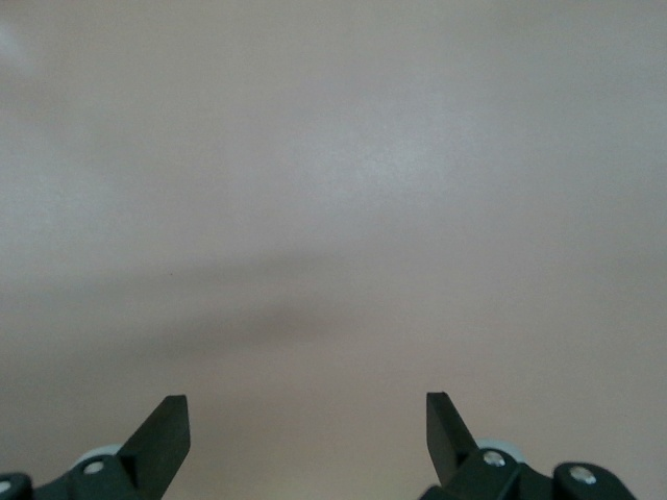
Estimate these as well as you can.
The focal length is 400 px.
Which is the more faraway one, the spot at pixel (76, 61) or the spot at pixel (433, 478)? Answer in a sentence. Looking at the spot at pixel (76, 61) and the spot at pixel (433, 478), the one further back is the spot at pixel (433, 478).
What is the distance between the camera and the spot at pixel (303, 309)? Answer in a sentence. The spot at pixel (303, 309) appears at a camera distance of 651 millimeters.
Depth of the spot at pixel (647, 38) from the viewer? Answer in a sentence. From the lens, the spot at pixel (647, 38) is about 613 millimeters away.
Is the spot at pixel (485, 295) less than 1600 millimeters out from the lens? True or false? True.
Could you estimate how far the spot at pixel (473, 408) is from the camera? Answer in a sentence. Measured from the camera, the spot at pixel (473, 408) is 680 millimeters away.
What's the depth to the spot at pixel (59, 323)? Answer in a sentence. The camera is separated from the spot at pixel (59, 323) by 642 millimeters.
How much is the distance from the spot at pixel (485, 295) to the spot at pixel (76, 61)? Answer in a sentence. The direct distance between the spot at pixel (485, 295) and the spot at pixel (76, 61) works out to 724 millimeters.
